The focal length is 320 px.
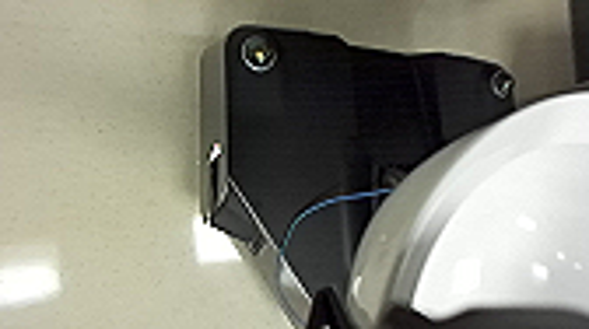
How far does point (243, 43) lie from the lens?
0.50m

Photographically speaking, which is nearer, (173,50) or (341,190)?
(341,190)

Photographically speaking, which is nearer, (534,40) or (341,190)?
(341,190)

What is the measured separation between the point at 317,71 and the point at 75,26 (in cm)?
56.1

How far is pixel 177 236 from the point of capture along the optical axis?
0.74 meters

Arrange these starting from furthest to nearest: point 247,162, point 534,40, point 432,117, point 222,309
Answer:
point 534,40, point 222,309, point 432,117, point 247,162

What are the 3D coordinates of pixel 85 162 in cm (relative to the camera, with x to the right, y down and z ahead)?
(-45.1, -0.4, 68.8)

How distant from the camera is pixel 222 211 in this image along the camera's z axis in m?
0.49

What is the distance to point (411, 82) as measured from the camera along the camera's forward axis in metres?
0.67

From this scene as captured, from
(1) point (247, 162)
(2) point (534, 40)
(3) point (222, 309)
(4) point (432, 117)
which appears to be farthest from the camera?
(2) point (534, 40)

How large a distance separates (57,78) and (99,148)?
17.1cm

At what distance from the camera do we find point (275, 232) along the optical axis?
46.4cm

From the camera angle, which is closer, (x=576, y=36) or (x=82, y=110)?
(x=82, y=110)

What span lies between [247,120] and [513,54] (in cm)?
115.6

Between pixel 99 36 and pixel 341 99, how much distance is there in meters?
0.57

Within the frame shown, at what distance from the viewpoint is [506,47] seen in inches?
45.26

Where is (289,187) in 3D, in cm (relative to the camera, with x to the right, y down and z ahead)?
(-0.8, 3.4, 48.3)

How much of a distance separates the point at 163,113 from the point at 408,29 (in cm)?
77.0

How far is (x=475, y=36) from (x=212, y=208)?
1.08 metres

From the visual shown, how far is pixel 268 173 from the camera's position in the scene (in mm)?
478

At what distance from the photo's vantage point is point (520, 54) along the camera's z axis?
3.859 ft

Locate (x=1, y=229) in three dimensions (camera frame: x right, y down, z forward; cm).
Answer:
(-59.5, 13.2, 64.6)

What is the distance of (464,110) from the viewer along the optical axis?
656 millimetres
